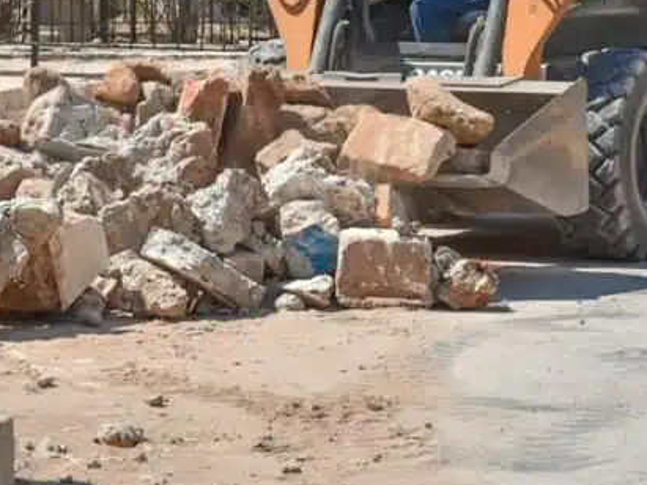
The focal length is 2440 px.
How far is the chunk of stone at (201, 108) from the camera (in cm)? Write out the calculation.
Endpoints: (220, 75), (220, 149)
Real size ≈ 34.5 cm
Apparent size = 149 − 75 = 74 px
Distance from the camera = focal length × real size ÷ apparent size = 2440 × 34.5 ÷ 74 = 1137.6 cm
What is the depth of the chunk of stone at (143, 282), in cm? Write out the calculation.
Endpoints: (104, 272), (189, 314)
Real size ≈ 38.7 cm
Apparent size = √((189 − 104)² + (314 − 272)²) = 95 px
Distance from the camera = focal length × real size ÷ apparent size = 2440 × 38.7 ÷ 95 = 994.0 cm
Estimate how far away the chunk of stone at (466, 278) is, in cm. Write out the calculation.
Endpoints: (433, 278), (499, 278)
Real size ≈ 28.2 cm
Apparent size = 499 − 433 = 66 px
Distance from the camera = focal length × real size ÷ apparent size = 2440 × 28.2 ÷ 66 = 1042.5 cm
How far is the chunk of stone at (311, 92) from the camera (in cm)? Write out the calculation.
Endpoints: (282, 95), (333, 100)
Real size ≈ 24.5 cm
Apparent size = √((333 − 282)² + (100 − 95)²) = 51 px
Distance from the camera = focal length × real size ÷ apparent size = 2440 × 24.5 ÷ 51 = 1172.2 cm
